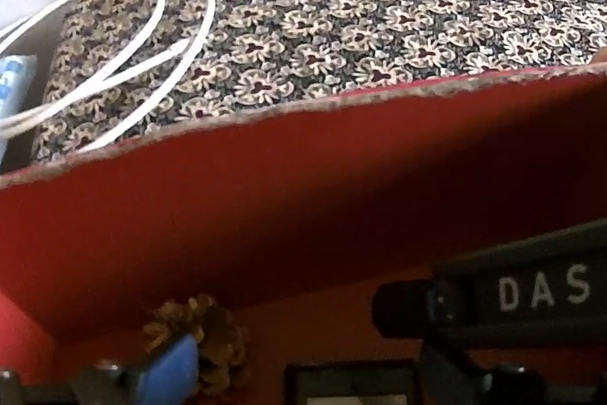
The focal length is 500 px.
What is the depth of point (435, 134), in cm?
17.6
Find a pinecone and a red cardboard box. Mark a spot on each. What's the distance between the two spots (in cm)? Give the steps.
Pinecone: pixel (200, 318), depth: about 20.9 cm
Red cardboard box: pixel (285, 213), depth: about 19.3 cm
Difference in the image plane: about 5.9 cm
Depth difference = 20.9 - 19.3 = 1.6 cm
Total distance = sqrt(difference in the image plane^2 + depth difference^2) = sqrt(5.9^2 + 1.6^2) = 6.1 cm
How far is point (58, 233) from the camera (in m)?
0.168
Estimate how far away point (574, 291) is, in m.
0.074
